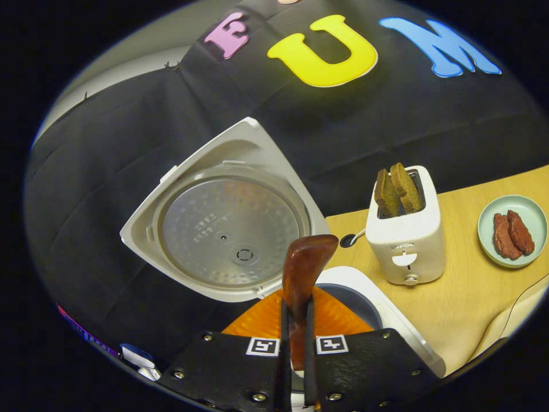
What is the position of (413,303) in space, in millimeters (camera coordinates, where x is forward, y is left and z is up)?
(231, -263, -216)

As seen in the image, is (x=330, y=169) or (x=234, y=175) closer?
(x=234, y=175)

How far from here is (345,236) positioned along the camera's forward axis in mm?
530

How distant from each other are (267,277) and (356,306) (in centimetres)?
13.3

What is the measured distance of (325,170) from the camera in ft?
1.846

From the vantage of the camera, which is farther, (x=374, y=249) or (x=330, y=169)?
(x=330, y=169)

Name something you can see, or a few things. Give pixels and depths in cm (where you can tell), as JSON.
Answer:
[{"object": "pale green plate", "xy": [499, 206]}, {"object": "pot", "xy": [354, 297], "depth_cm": 19.2}, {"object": "lid", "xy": [224, 229], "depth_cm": 20.2}, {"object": "wooden spoon", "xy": [305, 269], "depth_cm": 8.9}, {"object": "white toaster", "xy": [405, 240], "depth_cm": 21.2}, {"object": "wooden table", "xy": [460, 297]}]

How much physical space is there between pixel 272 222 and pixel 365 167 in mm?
418

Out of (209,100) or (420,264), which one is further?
(209,100)

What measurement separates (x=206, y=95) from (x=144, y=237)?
2.400 ft

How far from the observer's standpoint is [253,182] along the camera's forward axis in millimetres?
183

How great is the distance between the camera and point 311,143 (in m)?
0.540

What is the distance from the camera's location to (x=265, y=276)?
24.8 centimetres

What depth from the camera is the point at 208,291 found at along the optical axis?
0.237 meters

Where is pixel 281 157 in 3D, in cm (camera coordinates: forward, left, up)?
(17.2, -0.6, 5.3)

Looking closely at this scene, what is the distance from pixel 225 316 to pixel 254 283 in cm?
82.8

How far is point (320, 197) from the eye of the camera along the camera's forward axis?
0.628 m

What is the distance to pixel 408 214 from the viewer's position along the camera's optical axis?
0.787 feet
